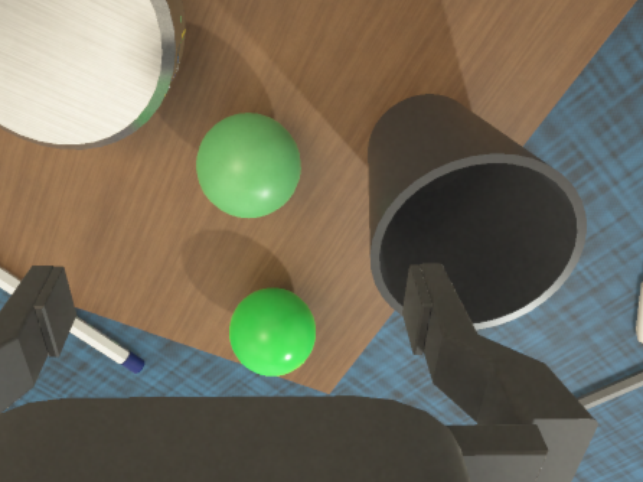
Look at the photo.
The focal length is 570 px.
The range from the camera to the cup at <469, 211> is 248 mm.
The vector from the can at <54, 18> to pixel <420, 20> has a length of 136 mm.
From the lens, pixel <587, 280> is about 311 mm away.
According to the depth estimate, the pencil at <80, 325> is 294 mm from the camera.
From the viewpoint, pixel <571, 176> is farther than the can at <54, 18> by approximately 92 mm.
